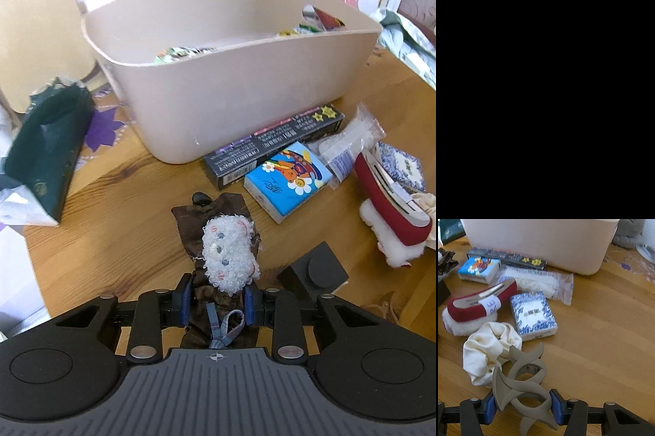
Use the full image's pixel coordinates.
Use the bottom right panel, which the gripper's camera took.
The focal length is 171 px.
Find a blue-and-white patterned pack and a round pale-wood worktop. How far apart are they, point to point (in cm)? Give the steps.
Blue-and-white patterned pack: at (533, 313), depth ≈ 20.5 cm
Round pale-wood worktop: at (615, 354), depth ≈ 20.3 cm
Gap across the image ≈ 12.2 cm
Depth gap = 20.5 - 20.3 = 0.2 cm
Straight-line distance = √(gap across the image² + depth gap²) = √(12.2² + 0.2²) = 12.2 cm
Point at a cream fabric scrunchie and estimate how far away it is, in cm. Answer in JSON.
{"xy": [490, 354], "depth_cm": 16.9}
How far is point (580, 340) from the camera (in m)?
0.213
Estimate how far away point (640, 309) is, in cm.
23.4
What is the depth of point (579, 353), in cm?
20.6
